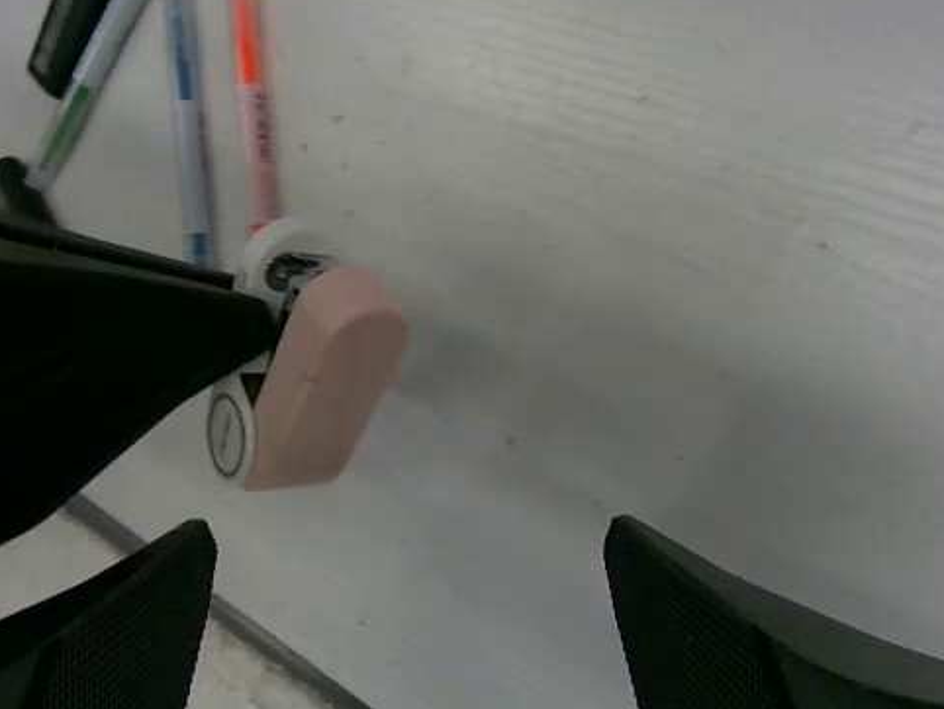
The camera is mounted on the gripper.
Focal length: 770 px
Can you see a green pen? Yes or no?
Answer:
Yes.
